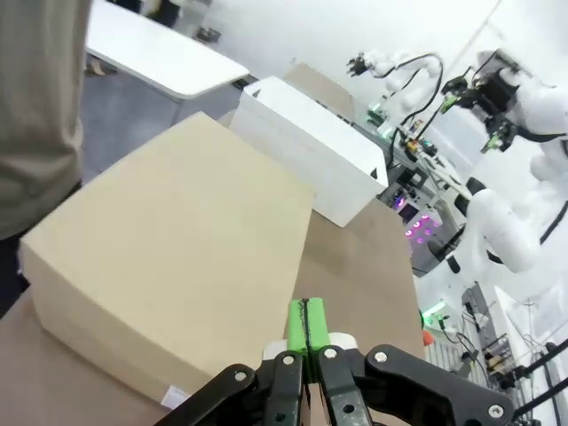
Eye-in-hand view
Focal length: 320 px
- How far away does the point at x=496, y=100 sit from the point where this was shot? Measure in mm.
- approximately 433 millimeters
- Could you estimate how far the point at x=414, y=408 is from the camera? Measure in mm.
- approximately 81 millimeters
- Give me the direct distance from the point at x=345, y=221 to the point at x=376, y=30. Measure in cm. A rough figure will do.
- approximately 298 centimeters
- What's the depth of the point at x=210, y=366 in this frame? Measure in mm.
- approximately 210 millimeters
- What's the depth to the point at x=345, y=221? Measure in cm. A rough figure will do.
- approximately 71 centimeters
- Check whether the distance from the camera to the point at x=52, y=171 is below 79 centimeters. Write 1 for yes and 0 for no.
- 1
